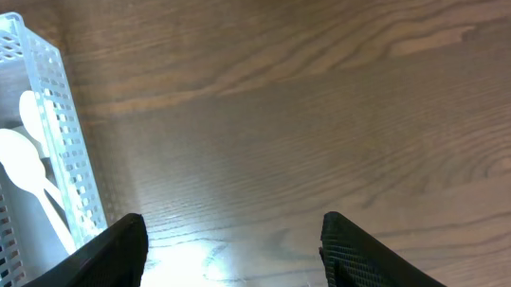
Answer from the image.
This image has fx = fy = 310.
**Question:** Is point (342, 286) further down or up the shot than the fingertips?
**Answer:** down

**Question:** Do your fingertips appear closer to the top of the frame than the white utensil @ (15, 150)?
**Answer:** no

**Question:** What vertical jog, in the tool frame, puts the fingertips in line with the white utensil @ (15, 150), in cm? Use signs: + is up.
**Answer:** -10.3

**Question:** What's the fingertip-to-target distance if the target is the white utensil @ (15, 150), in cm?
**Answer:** 35.8

